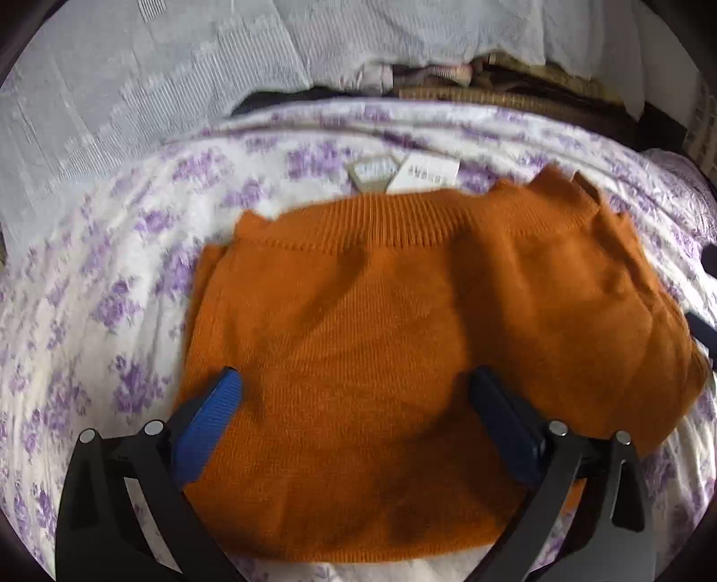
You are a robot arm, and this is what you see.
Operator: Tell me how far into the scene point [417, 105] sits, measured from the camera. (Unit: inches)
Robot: Somewhere near 9.9 in.
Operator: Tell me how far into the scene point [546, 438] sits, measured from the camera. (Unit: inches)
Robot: Somewhere near 2.3 in.
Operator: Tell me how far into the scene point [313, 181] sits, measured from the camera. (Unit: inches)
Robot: Somewhere near 9.0 in.
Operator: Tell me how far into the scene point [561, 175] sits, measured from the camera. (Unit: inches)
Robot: Somewhere near 5.9 in.
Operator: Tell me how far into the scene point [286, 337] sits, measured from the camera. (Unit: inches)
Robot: Somewhere near 4.7 in.
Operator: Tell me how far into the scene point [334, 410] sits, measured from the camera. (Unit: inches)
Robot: Somewhere near 4.0 in.
